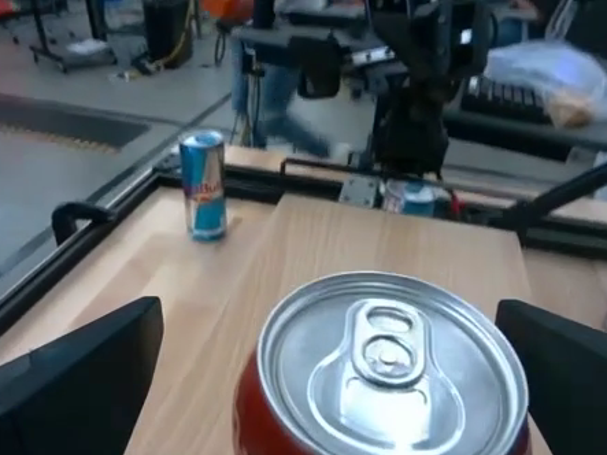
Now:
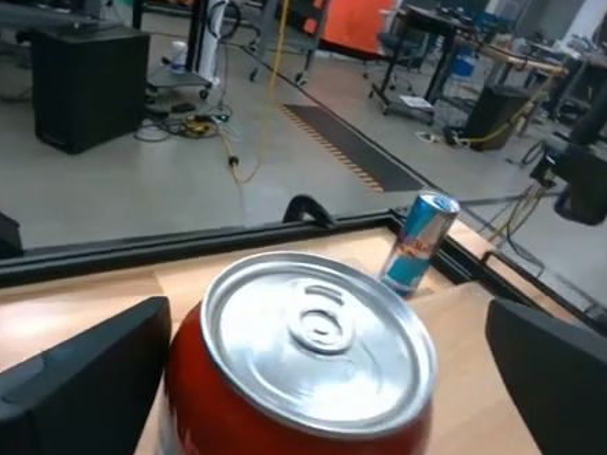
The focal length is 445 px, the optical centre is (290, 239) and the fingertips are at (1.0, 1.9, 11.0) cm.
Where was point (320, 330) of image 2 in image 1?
[388, 359]
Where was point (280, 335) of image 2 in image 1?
[345, 377]
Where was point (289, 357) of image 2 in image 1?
[361, 399]
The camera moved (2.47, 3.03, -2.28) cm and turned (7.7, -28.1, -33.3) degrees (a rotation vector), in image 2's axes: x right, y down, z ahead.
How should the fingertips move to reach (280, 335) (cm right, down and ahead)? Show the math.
Same point in image 1: (345, 377)
Lens distortion: small
Without the rotation = (345, 377) rotated by (-7.7, 28.1, 33.3) degrees = (465, 551)
Disparity in y = 551 - 335 = 216 px
Pixels from centre = 551 - 239 = 312 px
Depth = (focal length · move down - pixels from centre · move ahead) / disparity = (445 · 3.03 - 312 · (-2.28)) / 216 = (1348.35 - (-711.36)) / 216 = 2059.71 / 216 = 9.5 cm
Right of the camera = (x - centre x) · depth / focal length = (280 - 290) · 9.5 / 445 = -0.2 cm
Down from the camera = (y - centre y) · depth / focal length = (335 - 239) · 9.5 / 445 = 2.0 cm
Offset = (right, down, depth) - fingertips = (-0.2, 2.0, 9.5) - (1.0, 1.9, 11.0) = (-1.2, 0.1, -1.5) cm
Between the fingers? yes
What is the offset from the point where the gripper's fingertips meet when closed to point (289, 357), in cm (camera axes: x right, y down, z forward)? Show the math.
Same point in image 1: (361, 399)
Lens distortion: small
Without the rotation = (361, 399) rotated by (-7.7, 28.1, 33.3) degrees = (468, 590)
Disparity in y = 590 - 357 = 233 px
Pixels from centre = 590 - 239 = 351 px
Depth = (focal length · move down - pixels from centre · move ahead) / disparity = (445 · 3.03 - 351 · (-2.28)) / 233 = (1348.35 - (-800.28)) / 233 = 2148.63 / 233 = 9.2 cm
Right of the camera = (x - centre x) · depth / focal length = (289 - 290) · 9.2 / 445 = 0.0 cm
Down from the camera = (y - centre y) · depth / focal length = (357 - 239) · 9.2 / 445 = 2.4 cm
Offset = (right, down, depth) - fingertips = (0.0, 2.4, 9.2) - (1.0, 1.9, 11.0) = (-1.0, 0.5, -1.8) cm
Between the fingers? yes
